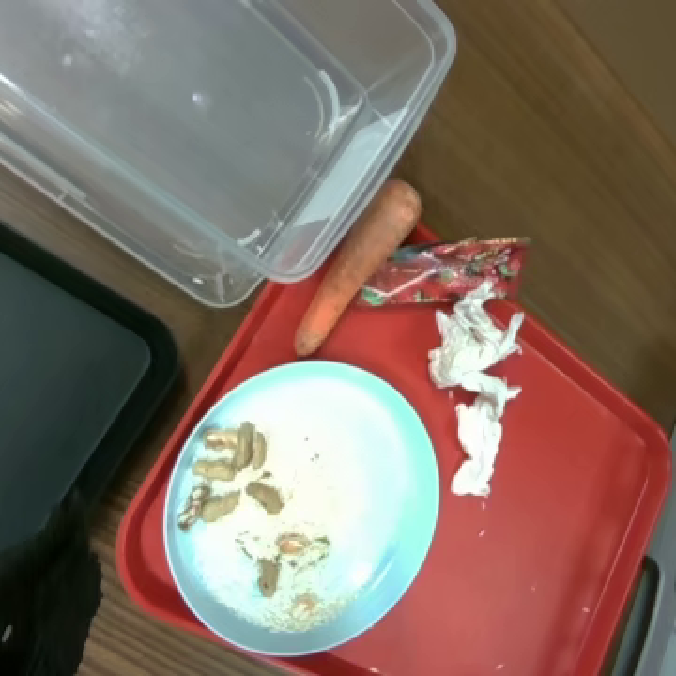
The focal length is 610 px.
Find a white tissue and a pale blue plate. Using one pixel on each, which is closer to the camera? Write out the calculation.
White tissue: pixel (476, 344), depth ≈ 44.9 cm
Pale blue plate: pixel (301, 387), depth ≈ 39.6 cm
Compare the depths: 39.6 < 44.9
Answer: pale blue plate
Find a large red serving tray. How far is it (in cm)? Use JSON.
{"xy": [509, 609], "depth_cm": 48.1}
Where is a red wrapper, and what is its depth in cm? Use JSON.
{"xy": [430, 273], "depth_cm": 43.6}
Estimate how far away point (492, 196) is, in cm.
48.9
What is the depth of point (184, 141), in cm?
37.6
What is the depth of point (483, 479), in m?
0.46
